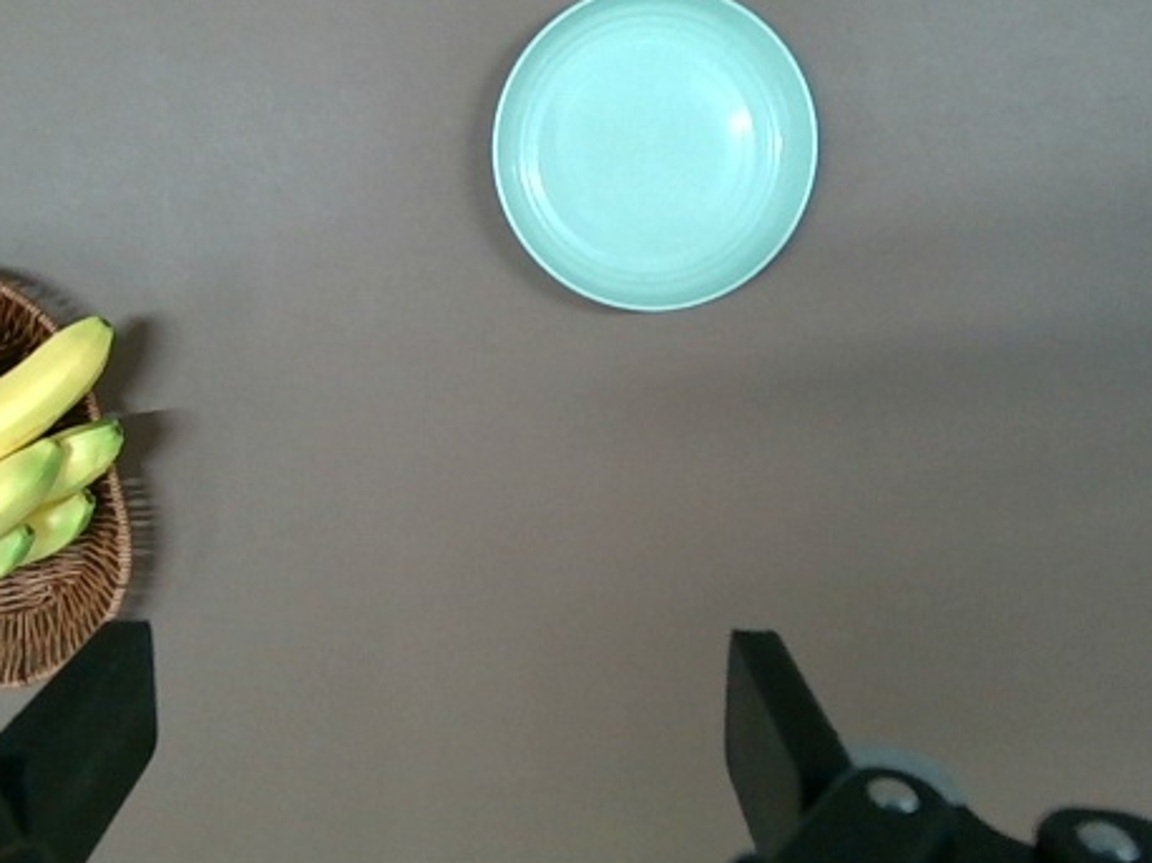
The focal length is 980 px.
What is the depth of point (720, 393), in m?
0.639
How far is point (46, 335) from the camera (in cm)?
60.7
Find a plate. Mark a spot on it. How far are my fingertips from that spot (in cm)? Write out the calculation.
Where the fingertips would meet: at (442, 686), depth ~ 16.4 cm
Plate: at (655, 144), depth ~ 61.4 cm
Forward = object depth - fingertip depth = 61.4 - 16.4 = 45.0 cm
Right of the fingertips ~ 10.6 cm
Down from the fingertips ~ -17.1 cm
Straight-line distance = sqrt(forward**2 + right**2 + down**2) = sqrt(45.0**2 + 10.6**2 + (-17.1)**2) = 49.3 cm
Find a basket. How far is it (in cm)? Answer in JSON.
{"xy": [6, 635], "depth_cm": 64.8}
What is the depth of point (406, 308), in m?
0.633
